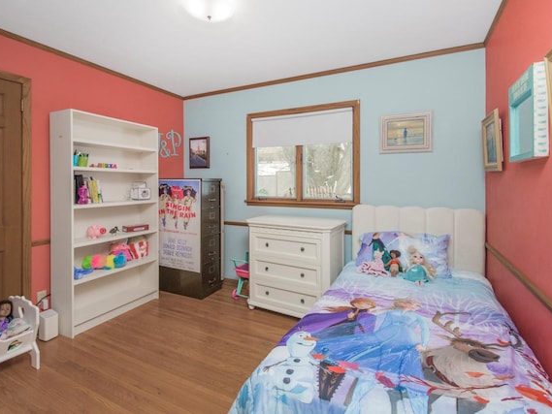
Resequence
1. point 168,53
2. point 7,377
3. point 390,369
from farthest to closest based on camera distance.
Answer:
point 168,53 → point 7,377 → point 390,369

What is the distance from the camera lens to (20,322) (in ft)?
7.17

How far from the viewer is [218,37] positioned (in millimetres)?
2547

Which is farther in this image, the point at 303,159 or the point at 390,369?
the point at 303,159

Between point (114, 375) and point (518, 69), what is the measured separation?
316 centimetres

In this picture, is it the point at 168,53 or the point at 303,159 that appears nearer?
the point at 168,53

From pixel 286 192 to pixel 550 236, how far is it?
2.53 metres

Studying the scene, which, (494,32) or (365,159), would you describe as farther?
(365,159)

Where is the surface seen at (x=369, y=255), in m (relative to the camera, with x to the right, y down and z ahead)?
(0.79, 0.41, 2.66)

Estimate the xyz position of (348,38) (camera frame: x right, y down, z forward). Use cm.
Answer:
(60, -141, 260)

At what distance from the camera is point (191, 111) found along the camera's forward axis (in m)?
4.18

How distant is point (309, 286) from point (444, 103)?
207cm

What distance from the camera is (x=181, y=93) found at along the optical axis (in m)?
4.05

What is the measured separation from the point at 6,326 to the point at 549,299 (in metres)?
3.25

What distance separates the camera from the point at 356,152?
3.19m

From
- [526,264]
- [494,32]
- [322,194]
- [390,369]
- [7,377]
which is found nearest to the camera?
[390,369]

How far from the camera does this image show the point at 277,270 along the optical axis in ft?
10.1

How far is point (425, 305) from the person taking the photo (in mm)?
1856

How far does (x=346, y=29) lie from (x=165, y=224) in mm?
2736

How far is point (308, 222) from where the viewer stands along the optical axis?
3.04 metres

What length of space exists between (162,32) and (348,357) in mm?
2634

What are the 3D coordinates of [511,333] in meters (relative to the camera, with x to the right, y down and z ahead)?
(1.15, 0.62, 1.55)

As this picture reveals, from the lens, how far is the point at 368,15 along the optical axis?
2250 mm
